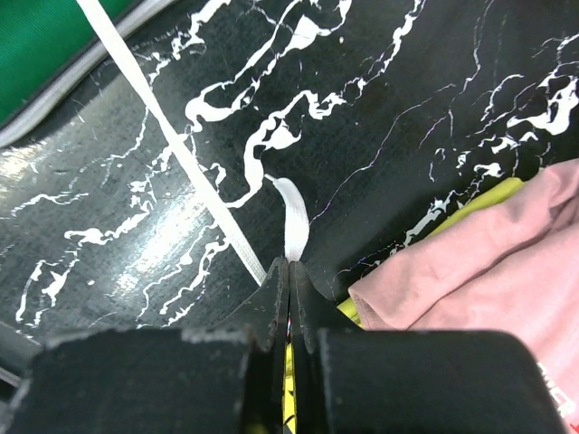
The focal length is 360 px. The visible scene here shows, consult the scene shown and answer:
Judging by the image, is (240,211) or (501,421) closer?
(501,421)

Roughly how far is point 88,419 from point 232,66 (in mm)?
207

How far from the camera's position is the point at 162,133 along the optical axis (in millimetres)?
208

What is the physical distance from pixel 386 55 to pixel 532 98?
0.111 metres

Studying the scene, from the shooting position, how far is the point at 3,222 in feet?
0.668

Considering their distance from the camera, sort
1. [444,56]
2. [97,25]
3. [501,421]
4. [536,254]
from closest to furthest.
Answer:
[501,421] → [97,25] → [536,254] → [444,56]

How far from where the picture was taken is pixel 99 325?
226 mm

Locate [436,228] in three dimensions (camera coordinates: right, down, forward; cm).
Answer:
(10.2, 0.5, 25.1)

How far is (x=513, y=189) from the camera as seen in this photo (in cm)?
23.6

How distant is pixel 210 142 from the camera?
0.699ft

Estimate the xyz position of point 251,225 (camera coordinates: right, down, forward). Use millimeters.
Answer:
(-27, 3, 229)

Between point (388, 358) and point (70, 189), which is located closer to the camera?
point (388, 358)

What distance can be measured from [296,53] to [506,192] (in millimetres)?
166

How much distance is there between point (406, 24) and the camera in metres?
0.217

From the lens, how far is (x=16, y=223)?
0.205m

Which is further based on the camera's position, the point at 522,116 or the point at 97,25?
the point at 522,116

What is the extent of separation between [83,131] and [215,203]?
0.085m

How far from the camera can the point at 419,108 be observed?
9.06 inches

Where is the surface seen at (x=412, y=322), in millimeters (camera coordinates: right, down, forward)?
(76, 65, 225)

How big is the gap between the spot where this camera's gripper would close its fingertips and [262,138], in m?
0.099

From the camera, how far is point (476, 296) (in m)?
0.216

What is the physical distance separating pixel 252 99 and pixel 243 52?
26 mm

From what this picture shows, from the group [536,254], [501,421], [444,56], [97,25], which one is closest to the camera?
[501,421]

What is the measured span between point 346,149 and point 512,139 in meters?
0.121

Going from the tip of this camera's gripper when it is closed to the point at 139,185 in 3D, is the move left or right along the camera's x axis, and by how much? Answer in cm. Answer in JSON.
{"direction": "left", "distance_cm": 9.0}

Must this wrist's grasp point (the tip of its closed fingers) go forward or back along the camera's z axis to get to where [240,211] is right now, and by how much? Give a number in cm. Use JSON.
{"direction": "forward", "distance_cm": 7.6}

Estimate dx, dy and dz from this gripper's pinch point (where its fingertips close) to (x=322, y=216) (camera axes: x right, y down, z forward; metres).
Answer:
(0.021, -0.022, 0.086)
